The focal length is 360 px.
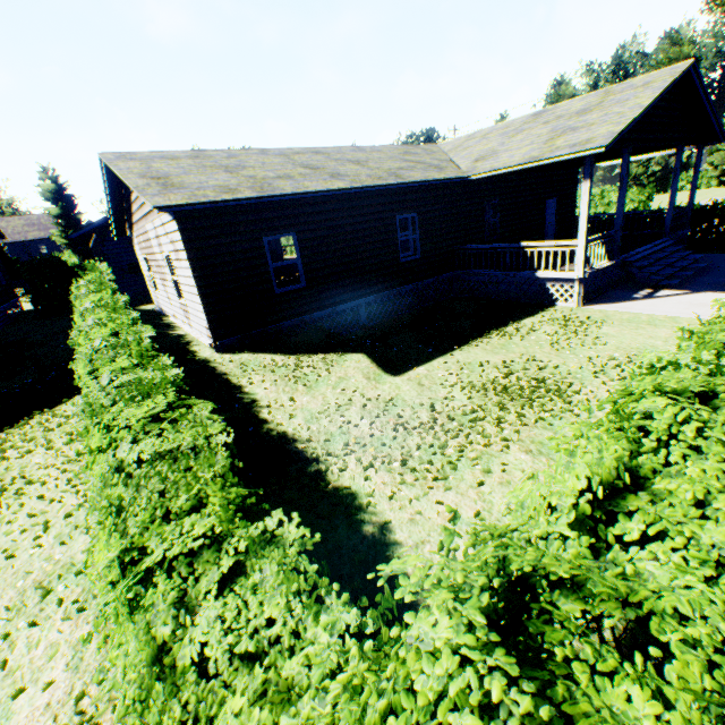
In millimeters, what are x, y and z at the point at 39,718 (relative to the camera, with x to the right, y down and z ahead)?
(-2840, 3129, 3184)

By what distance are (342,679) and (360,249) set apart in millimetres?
11863

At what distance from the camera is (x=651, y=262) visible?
1278 centimetres

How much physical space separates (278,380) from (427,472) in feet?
15.4

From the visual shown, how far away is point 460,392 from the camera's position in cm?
757

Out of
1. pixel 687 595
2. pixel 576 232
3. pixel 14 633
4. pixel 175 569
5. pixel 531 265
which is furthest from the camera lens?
pixel 576 232

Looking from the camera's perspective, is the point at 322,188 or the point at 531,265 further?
the point at 531,265

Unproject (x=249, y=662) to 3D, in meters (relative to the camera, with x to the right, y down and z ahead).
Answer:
(-0.67, 1.77, 2.14)

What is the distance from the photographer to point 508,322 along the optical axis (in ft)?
36.9

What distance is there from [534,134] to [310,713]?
16.2m

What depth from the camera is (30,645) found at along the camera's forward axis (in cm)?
380

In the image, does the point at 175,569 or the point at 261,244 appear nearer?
the point at 175,569

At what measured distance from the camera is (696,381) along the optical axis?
2.78m

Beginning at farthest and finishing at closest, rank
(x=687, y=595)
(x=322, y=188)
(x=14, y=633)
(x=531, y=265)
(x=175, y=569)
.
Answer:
1. (x=531, y=265)
2. (x=322, y=188)
3. (x=14, y=633)
4. (x=175, y=569)
5. (x=687, y=595)

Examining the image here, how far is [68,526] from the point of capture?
5.29m

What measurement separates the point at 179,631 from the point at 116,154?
558 inches

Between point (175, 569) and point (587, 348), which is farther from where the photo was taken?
point (587, 348)

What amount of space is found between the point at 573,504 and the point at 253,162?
13224 millimetres

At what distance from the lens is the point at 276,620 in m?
2.33

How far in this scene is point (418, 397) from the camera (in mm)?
7621

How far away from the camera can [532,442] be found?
5727 millimetres

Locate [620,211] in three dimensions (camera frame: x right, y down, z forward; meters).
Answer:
(8.54, -5.01, 12.02)

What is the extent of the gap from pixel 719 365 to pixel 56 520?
8.20m
